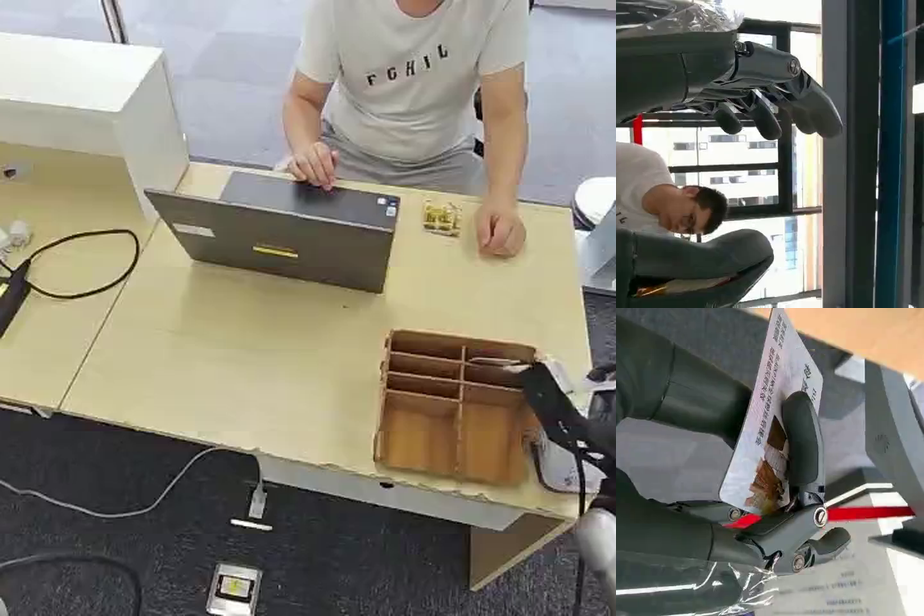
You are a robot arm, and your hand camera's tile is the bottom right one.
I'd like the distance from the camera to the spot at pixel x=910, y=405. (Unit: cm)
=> In camera coordinates, the spot at pixel x=910, y=405 has a depth of 126 centimetres.
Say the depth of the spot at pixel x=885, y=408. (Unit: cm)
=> From the lens, the spot at pixel x=885, y=408 is about 117 centimetres away.
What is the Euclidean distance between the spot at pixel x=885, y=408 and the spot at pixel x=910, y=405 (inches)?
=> distance from the spot at pixel x=885, y=408 to the spot at pixel x=910, y=405 is roughly 7 inches
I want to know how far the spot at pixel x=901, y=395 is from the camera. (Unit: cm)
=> The spot at pixel x=901, y=395 appears at a camera distance of 126 centimetres.
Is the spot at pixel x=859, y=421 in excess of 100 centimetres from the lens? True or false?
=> True.
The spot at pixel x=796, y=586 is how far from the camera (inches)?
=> From the lens, the spot at pixel x=796, y=586 is about 149 inches away.
